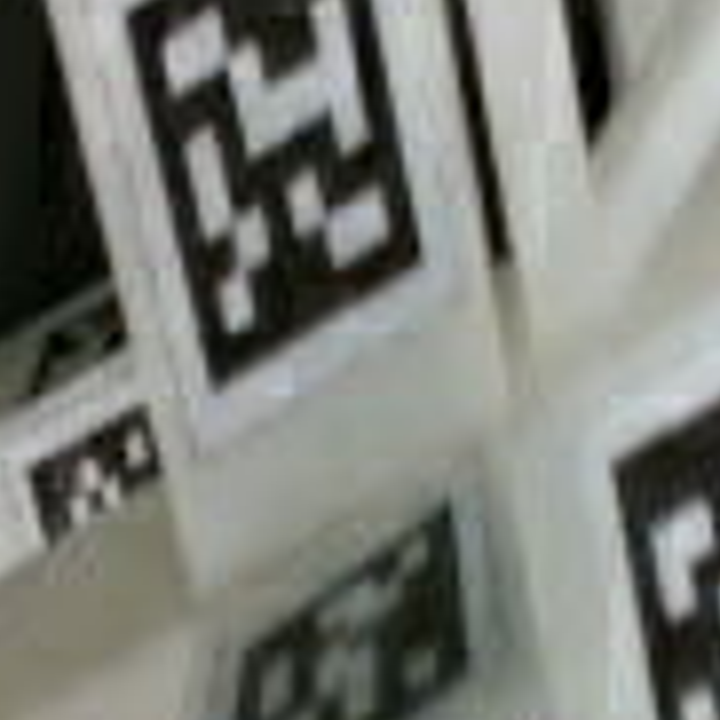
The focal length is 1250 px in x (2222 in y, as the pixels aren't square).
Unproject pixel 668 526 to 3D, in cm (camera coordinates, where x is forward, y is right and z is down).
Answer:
(11.6, 2.9, 0.9)

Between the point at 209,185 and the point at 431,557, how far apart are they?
0.090ft

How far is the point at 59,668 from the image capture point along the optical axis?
4.73 inches

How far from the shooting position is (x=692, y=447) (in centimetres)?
11.5

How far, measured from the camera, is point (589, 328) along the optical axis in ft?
0.39

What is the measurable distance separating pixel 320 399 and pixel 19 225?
0.372ft

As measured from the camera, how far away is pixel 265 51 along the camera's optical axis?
109 millimetres

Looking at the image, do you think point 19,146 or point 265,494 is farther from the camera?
point 19,146

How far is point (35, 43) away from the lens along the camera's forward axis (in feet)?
0.68

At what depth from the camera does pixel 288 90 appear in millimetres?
110

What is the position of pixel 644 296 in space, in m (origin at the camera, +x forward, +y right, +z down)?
(0.119, 0.027, -0.003)

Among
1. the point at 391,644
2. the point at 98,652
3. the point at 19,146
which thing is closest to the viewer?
the point at 391,644

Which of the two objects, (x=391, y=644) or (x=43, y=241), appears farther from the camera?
(x=43, y=241)

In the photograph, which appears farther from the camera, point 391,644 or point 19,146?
point 19,146

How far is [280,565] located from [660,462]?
36 millimetres

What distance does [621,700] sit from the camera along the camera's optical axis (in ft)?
0.39

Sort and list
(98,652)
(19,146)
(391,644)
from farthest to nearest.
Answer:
(19,146) > (98,652) > (391,644)

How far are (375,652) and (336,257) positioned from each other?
23 millimetres

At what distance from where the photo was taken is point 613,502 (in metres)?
0.12

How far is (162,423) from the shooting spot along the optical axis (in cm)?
11.4

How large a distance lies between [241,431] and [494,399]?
23 mm

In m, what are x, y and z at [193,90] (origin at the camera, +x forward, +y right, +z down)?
(0.110, -0.014, -0.013)
